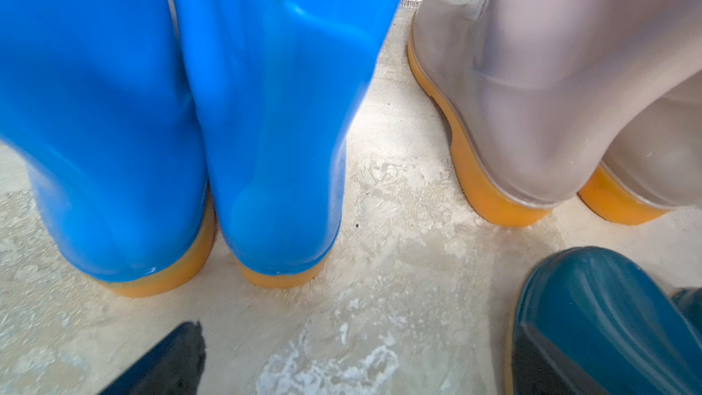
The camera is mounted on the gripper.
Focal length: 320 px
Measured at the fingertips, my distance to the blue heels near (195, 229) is 9.6 centimeters.
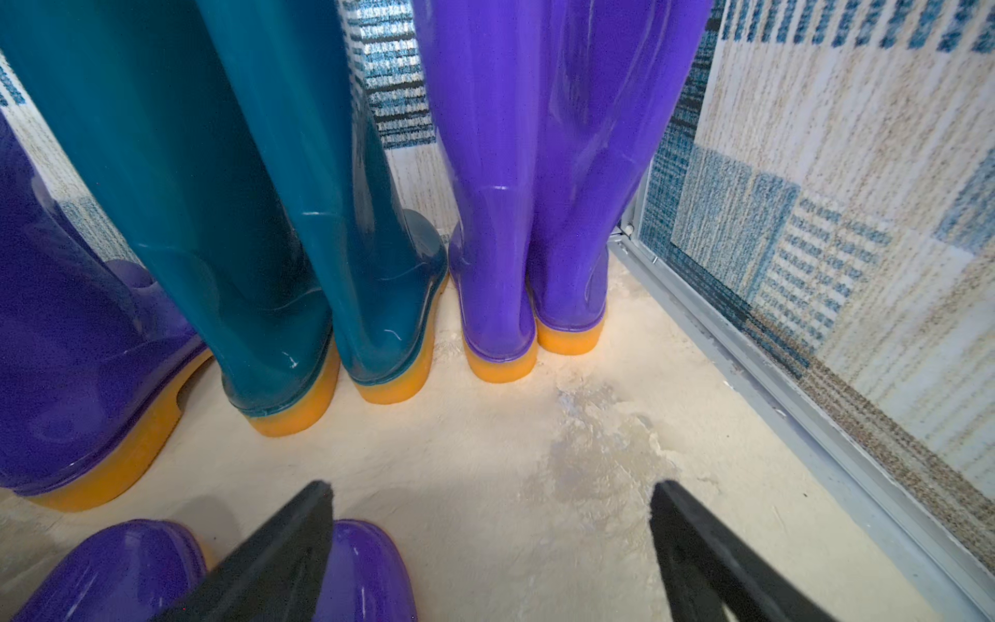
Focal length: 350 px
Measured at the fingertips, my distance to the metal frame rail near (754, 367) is 30.0 centimeters.
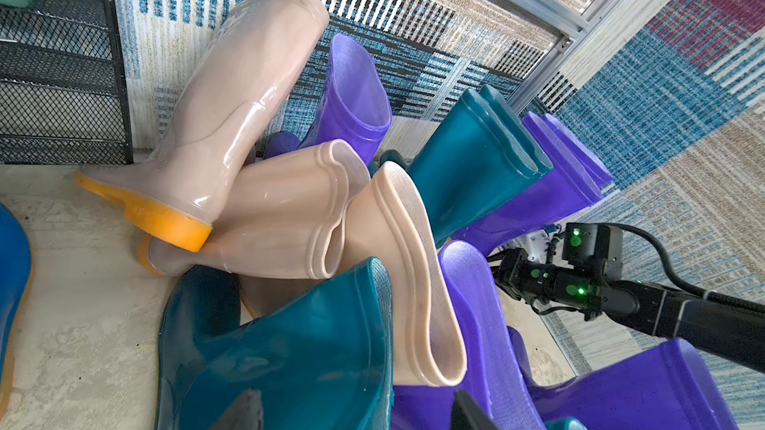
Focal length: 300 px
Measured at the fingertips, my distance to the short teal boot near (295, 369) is 15.1 centimeters.
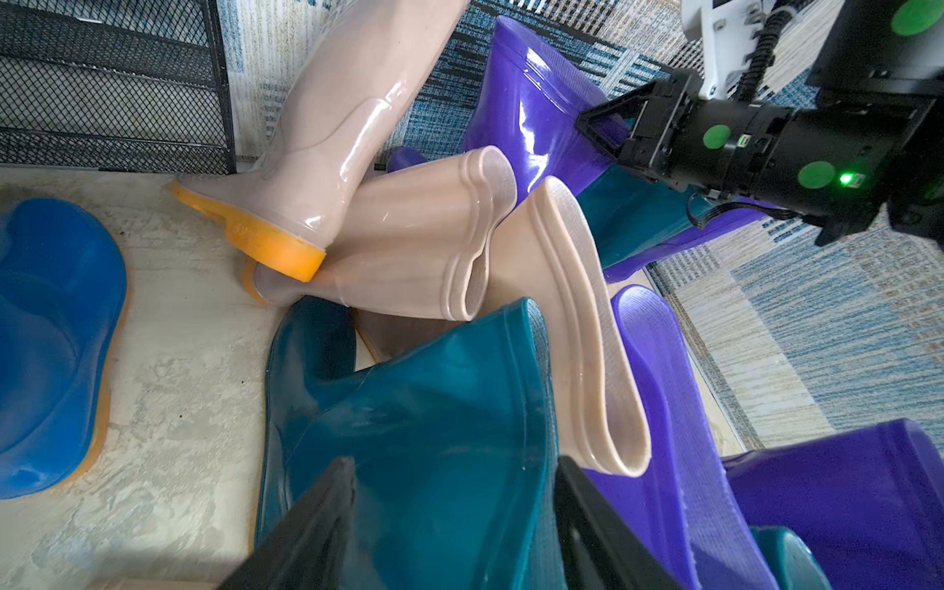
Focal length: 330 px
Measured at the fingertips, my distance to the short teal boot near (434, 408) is 12.0 centimeters.
